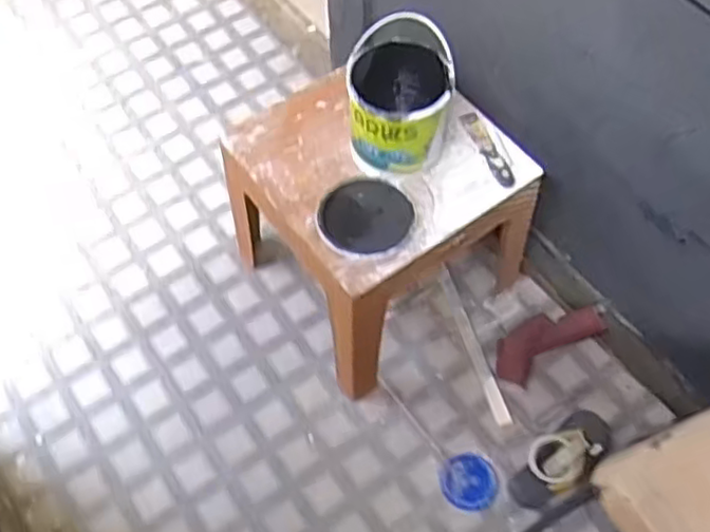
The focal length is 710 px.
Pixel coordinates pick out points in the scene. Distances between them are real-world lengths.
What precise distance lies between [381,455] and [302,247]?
52.9 cm

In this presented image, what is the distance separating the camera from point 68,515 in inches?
57.67

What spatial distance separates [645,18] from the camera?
1.054 meters

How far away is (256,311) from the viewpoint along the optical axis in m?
1.685

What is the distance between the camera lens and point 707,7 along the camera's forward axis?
0.960 m

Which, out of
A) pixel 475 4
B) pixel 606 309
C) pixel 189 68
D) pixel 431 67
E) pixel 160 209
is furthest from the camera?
pixel 189 68

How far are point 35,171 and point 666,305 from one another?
5.218ft

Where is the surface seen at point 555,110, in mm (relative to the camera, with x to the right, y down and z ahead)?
(383, -298, 1369)

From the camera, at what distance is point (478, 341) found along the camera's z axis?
164.5 cm

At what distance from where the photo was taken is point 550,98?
4.471 feet

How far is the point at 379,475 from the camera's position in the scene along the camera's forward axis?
1504mm

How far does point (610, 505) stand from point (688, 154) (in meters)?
0.561

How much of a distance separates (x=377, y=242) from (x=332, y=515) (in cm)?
59.5

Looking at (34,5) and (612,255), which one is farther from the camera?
(34,5)

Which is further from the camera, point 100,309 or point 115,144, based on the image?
point 115,144

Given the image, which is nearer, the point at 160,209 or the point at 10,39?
the point at 160,209

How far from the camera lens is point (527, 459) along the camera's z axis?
1.461m

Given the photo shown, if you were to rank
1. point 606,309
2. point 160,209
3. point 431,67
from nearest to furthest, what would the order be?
1. point 431,67
2. point 606,309
3. point 160,209

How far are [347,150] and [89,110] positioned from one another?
41.62 inches

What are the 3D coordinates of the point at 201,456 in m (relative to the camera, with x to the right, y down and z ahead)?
(-0.334, 0.414, 1.538)

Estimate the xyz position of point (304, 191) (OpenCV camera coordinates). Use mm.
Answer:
(-93, -137, 1315)

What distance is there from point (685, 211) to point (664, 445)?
41.6 cm

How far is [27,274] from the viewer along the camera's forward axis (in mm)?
1758
